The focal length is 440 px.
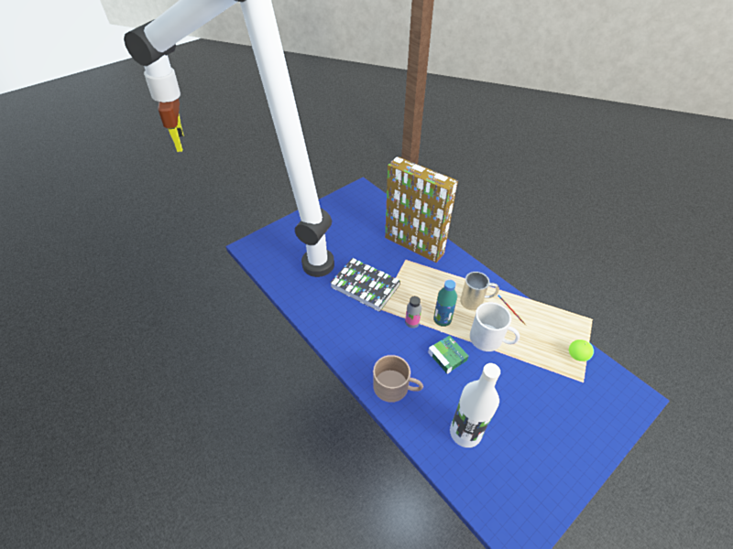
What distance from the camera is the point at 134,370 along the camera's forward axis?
6.775 ft

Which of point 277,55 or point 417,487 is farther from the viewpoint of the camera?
point 417,487

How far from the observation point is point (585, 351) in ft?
3.792

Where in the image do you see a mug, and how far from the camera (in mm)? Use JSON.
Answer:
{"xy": [494, 320], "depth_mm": 1244}

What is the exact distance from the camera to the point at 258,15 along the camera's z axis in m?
0.872

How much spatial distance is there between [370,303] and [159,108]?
0.770 m

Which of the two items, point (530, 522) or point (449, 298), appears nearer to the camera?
point (530, 522)

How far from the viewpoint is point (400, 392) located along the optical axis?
1089mm

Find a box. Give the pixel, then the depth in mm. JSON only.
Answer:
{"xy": [448, 354], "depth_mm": 1179}

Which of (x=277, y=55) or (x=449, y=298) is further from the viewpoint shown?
(x=449, y=298)

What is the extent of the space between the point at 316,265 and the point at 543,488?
849mm

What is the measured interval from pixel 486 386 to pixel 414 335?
0.406m

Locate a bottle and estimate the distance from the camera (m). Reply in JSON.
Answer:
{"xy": [445, 304], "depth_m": 1.191}

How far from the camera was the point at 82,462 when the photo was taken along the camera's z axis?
1.789m

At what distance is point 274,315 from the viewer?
7.451 feet

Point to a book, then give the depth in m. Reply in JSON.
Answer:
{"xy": [366, 284], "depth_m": 1.346}

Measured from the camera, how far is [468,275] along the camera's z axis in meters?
1.276

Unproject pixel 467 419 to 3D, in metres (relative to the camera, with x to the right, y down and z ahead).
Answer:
(0.217, 0.311, 0.942)

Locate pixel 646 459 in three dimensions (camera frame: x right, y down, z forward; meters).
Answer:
(1.137, 0.754, 1.788)

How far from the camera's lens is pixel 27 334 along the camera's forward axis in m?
2.199

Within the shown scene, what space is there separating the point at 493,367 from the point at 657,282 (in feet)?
6.781
